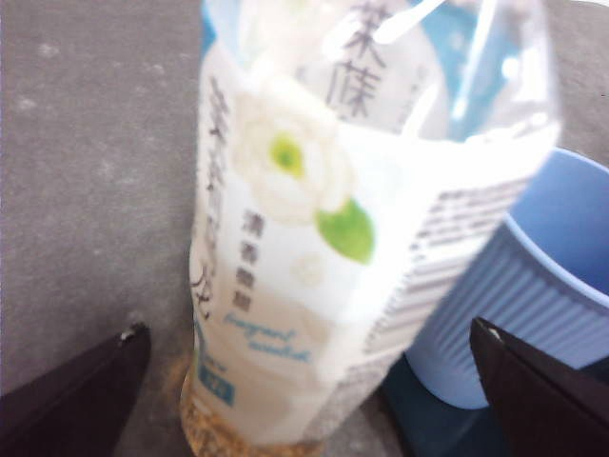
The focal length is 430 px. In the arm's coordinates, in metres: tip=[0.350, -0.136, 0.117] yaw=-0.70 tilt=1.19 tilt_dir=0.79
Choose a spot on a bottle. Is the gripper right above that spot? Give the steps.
Bottle: pixel (314, 238)
Where the gripper would land: (274, 453)
Gap right in the image ≈ -0.012 m, after correcting for the viewing angle (in raw pixels, the point is right of the landing spot)
Gap up in the image ≈ -0.020 m, after correcting for the viewing angle (in raw pixels, the point is above the landing spot)
Image right, in the arm's axes = (cos(yaw), sin(yaw)) = (cos(-0.70), sin(-0.70)) = (0.765, -0.644)
Image up, in the arm's axes = (-sin(yaw), cos(yaw)) = (0.644, 0.765)
Move = gap right * image right + gap up * image up = -0.012 * (0.765, -0.644) + (-0.020) * (0.644, 0.765) = (-0.022, -0.008) m
Goal = tip + move = (0.350, -0.136) + (-0.022, -0.008) = (0.328, -0.144) m
Distance to move = sqrt((-0.022)^2 + (-0.008)^2) = 0.023 m
Lined up (within 0.02 m)? 0.023 >= 0.02, so no
